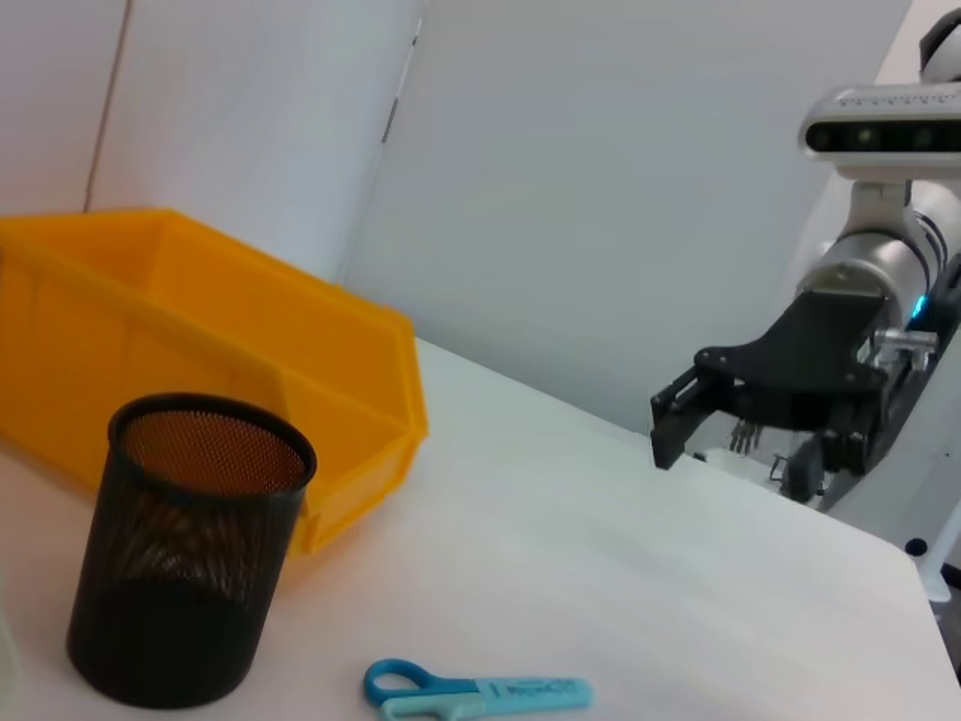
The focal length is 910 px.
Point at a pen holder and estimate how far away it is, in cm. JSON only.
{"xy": [207, 473], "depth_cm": 41.6}
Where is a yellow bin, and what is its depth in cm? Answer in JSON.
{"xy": [125, 307], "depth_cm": 44.1}
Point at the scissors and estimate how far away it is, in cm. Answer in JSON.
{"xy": [452, 699], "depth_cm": 42.1}
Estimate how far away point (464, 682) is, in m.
0.434
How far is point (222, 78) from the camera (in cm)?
59.7
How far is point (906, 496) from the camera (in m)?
2.072
